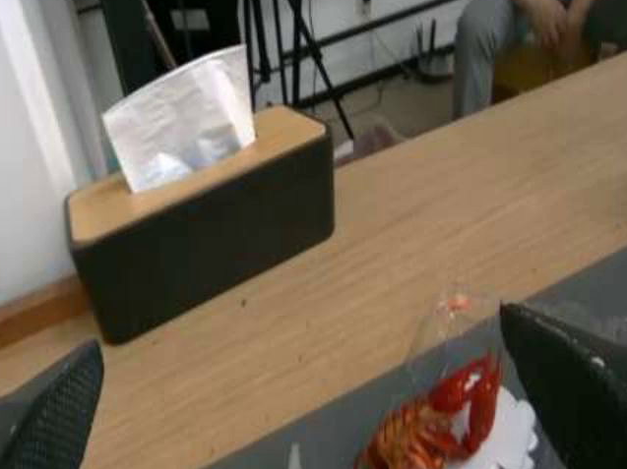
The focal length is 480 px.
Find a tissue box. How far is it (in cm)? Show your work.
Pixel: (156, 251)
Opposite edges: (80, 275), (332, 166)
Size in pixels = sqrt((332 - 80)^2 + (275 - 166)^2) = 275 px
Real size ≈ 23.1 cm
Depth = focal length * real size / size in pixels = 480 * 23.1 / 275 = 40.3 cm
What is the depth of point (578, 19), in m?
1.525
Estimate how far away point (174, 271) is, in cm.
40.5
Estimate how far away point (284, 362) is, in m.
0.368
